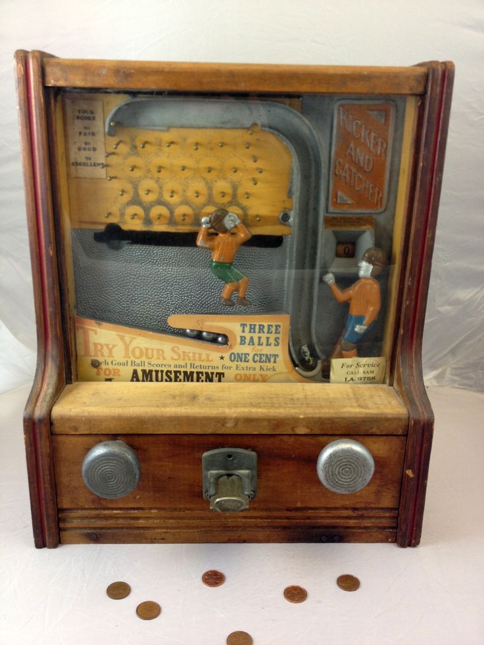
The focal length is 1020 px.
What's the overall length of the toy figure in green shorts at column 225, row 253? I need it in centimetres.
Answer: 8.8cm
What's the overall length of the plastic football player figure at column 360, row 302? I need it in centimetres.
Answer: 10.8cm
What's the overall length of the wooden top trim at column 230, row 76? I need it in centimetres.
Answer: 33.3cm
